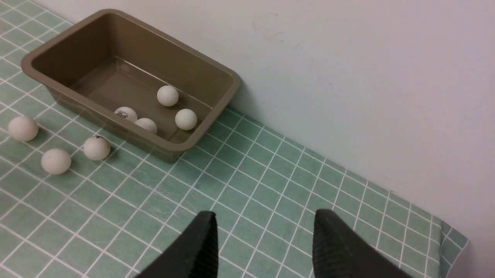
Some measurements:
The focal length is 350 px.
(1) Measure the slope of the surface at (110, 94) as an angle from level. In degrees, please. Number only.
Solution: 1
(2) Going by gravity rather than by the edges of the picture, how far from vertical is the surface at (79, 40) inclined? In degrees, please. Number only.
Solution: 10
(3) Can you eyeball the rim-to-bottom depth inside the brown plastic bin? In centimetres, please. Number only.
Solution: 9.3
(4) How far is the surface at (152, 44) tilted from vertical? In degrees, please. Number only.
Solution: 6
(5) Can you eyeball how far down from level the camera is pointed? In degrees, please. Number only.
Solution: 49
